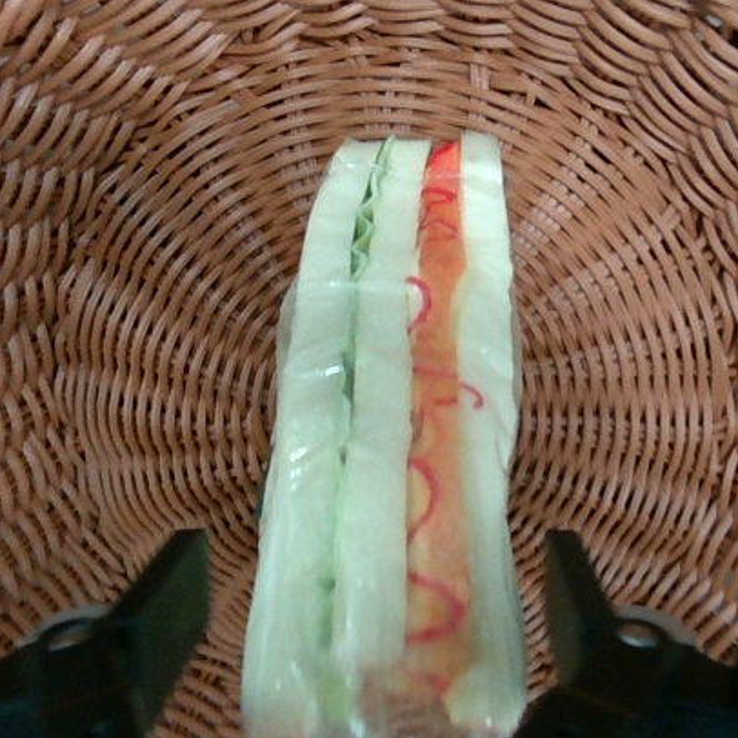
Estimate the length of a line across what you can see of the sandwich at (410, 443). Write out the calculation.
True size ≈ 4.8 cm
Edge pixels: (273, 443), (515, 443)
Size in pixels = 515 - 273 = 242 px
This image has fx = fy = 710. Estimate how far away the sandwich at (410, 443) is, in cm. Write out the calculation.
Distance = focal length * true size / size in pixels = 710 * 4.8 / 242 = 14.1 cm
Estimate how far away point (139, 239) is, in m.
0.216
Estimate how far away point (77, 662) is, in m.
0.104
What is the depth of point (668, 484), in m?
0.225
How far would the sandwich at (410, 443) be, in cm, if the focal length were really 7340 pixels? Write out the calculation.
Distance = focal length * true size / size in pixels = 7340 * 4.8 / 242 = 145.6 cm
